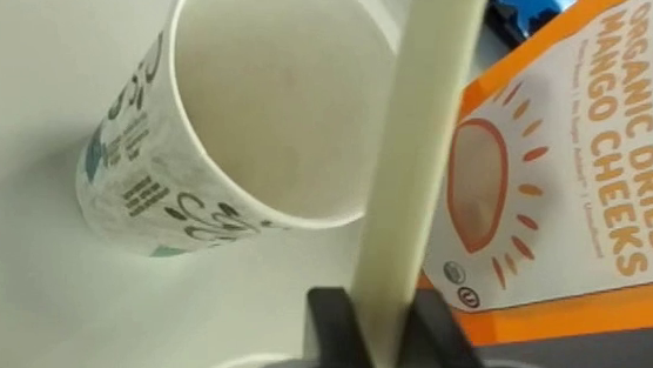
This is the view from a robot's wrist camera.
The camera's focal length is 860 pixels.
**Question:** What distance is the pale spoon located at (419, 127) from the camera at? Roughly is fine. Tell me briefly.
**Answer:** Somewhere near 0.15 metres.

**Question:** How much distance separates the camera from point (524, 306)? Roughly is fine. Tell me briefly.
**Answer:** Its depth is about 0.37 metres.

**Question:** Does point (587, 349) appear closer to the camera than point (482, 323) in this picture?
**Answer:** No.

**Question:** Is point (594, 350) located more distant from the camera compared to point (282, 269)?
**Answer:** Yes.

**Question:** Camera distance of point (386, 131)? Roughly is fine. Tell me briefly.
**Answer:** I'd estimate 0.15 metres.

**Question:** please estimate depth for point (561, 235)
Roughly is fine. Tell me briefly.
**Answer:** It's about 0.34 metres away.

